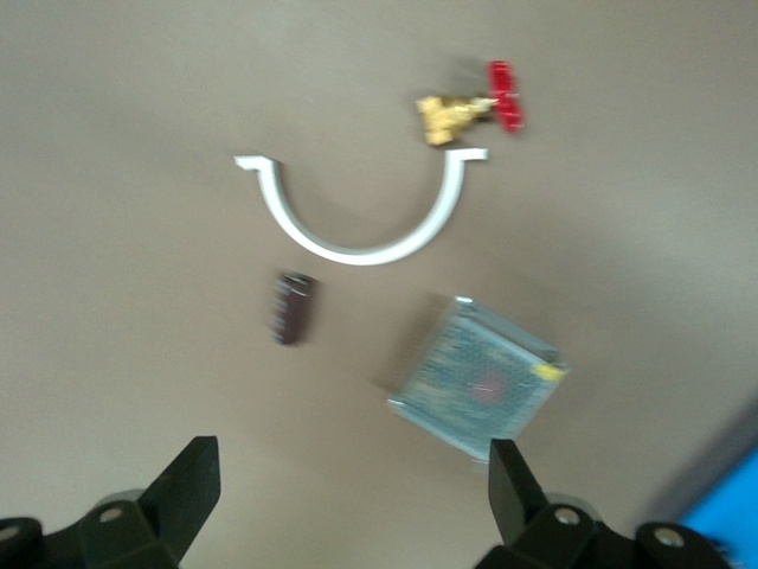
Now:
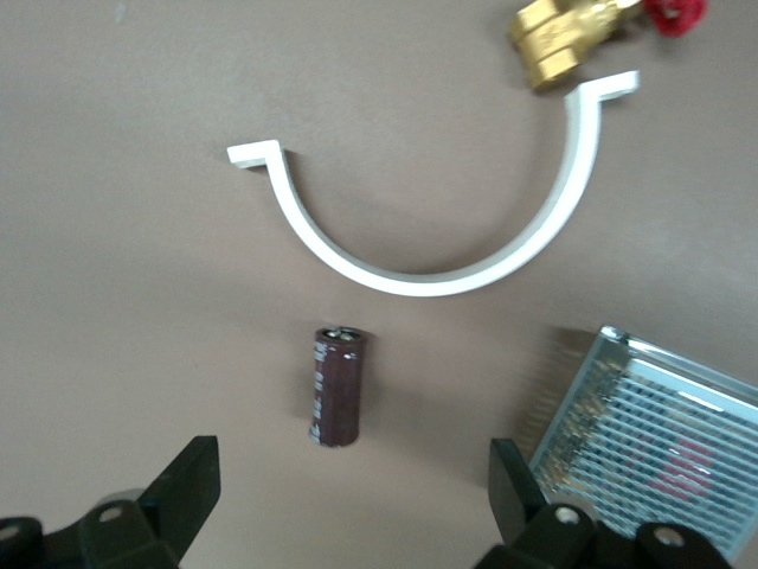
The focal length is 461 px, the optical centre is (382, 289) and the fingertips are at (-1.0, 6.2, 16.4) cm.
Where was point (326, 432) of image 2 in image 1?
[285, 337]
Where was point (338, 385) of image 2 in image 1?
[295, 311]
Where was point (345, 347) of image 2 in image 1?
[301, 289]
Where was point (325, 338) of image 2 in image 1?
[289, 281]
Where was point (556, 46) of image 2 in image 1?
[440, 126]
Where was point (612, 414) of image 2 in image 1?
[455, 351]
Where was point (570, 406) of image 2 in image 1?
[435, 343]
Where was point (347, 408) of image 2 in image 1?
[299, 325]
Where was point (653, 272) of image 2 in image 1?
[491, 266]
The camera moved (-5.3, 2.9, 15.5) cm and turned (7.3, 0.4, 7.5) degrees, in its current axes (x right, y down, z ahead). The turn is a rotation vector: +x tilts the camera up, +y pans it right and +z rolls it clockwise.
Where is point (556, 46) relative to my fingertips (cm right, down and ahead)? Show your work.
Same point in image 1: (440, 126)
Lens distortion: small
Corrected for the turn = (440, 126) rotated by (-7.3, -0.4, -7.5) degrees = (417, 184)
Disparity in x = 417 - 556 = -139 px
Pixels from centre = 417 - 382 = 35 px
Depth = (focal length · move right - pixels from centre · move ahead) / disparity = (461 · (-5.3) - 35 · 15.5) / (-139) = (-2443.3 - 542.5) / (-139) = -2985.8 / (-139) = 21.5 cm
Right of the camera = (x - centre x) · depth / focal length = (556 - 382) · 21.5 / 461 = 8.1 cm
Down from the camera = (y - centre y) · depth / focal length = (46 - 289) · 21.5 / 461 = -11.3 cm
From the fingertips = (right, down, depth) - fingertips = (8.1, -11.3, 21.5) - (-1.0, 6.2, 16.4) = (9.1, -17.5, 5.1) cm
Would the fingertips close on that exact spot? no
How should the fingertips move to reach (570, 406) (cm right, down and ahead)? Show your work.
Same point in image 1: (435, 343)
Lens distortion: small
Corrected for the turn = (435, 343) rotated by (-7.3, -0.4, -7.5) degrees = (444, 396)
Disparity in x = 444 - 570 = -126 px
Pixels from centre = 444 - 382 = 62 px
Depth = (focal length · move right - pixels from centre · move ahead) / disparity = (461 · (-5.3) - 62 · 15.5) / (-126) = (-2443.3 - 961) / (-126) = -3404.3 / (-126) = 27.0 cm
Right of the camera = (x - centre x) · depth / focal length = (570 - 382) · 27.0 / 461 = 11.0 cm
Down from the camera = (y - centre y) · depth / focal length = (406 - 289) · 27.0 / 461 = 6.9 cm
From the fingertips = (right, down, depth) - fingertips = (11.0, 6.9, 27.0) - (-1.0, 6.2, 16.4) = (12.0, 0.7, 10.6) cm
Would the fingertips close on that exact spot? no
